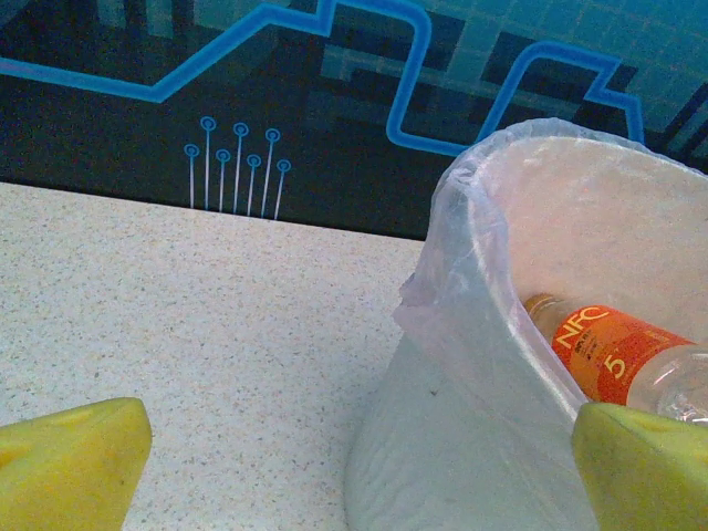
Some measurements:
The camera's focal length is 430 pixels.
gripper close to the orange-label bottle seen at column 603, row 343: should it move right or left to back off?
1: left
2: right
1
Which way — right or left — should the gripper move to back off from the orange-labelled bottle seen at column 623, row 360?
1: right
2: left
2
